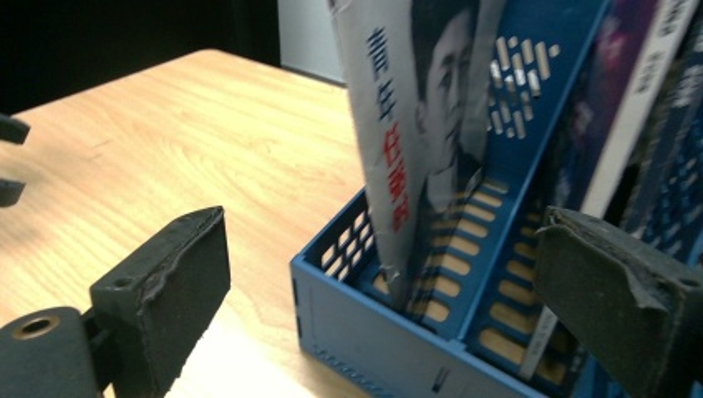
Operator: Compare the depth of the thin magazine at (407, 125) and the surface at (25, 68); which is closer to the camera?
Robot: thin magazine at (407, 125)
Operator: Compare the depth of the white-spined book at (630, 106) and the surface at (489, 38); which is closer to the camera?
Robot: white-spined book at (630, 106)
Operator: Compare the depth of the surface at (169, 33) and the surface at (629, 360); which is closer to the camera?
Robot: surface at (629, 360)
